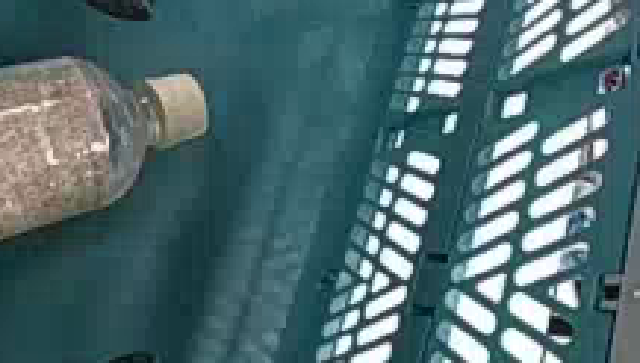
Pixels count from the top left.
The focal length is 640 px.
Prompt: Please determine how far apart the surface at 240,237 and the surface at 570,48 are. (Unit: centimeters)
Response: The real-world distance between the surface at 240,237 and the surface at 570,48 is approximately 19.3 cm.

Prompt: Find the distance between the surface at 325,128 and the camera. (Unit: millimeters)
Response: The estimated depth of the surface at 325,128 from the camera is 380 mm.

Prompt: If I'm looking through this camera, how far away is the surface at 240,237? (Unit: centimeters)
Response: The camera sees the surface at 240,237 at a depth of 34.9 cm.

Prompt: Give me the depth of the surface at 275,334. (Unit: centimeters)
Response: The z-distance from the camera to the surface at 275,334 is 35.5 cm.

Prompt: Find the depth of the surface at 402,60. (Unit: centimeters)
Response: The surface at 402,60 sits 40.2 cm from the camera.

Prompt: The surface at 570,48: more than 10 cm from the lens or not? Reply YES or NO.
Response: YES

